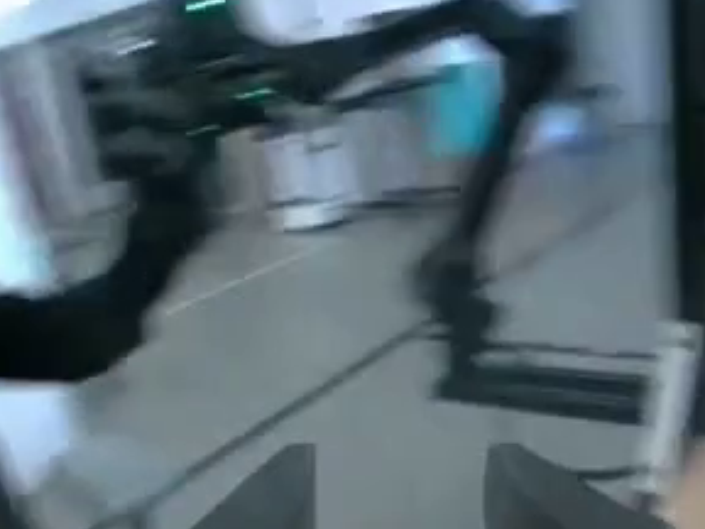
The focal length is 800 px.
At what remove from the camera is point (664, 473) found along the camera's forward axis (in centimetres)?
64.4

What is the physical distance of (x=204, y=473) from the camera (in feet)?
8.730

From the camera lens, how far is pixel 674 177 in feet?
2.162

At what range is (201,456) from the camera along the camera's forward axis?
2.668 metres

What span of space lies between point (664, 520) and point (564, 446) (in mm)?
145

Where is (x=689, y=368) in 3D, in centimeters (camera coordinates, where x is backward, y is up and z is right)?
(-67.8, -8.9, 28.7)

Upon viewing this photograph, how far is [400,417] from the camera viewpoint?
9.185 feet

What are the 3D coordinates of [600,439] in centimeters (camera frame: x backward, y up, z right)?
(-74.1, -16.5, 23.4)

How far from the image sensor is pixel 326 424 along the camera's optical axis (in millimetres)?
2837

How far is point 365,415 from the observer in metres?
2.872

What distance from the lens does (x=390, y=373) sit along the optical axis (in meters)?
3.190

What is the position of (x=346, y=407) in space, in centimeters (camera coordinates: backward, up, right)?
(-295.1, -53.9, -2.5)

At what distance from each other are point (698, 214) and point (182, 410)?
2.635m

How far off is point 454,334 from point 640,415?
0.650 ft

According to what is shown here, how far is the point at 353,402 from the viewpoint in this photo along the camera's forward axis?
2987 mm
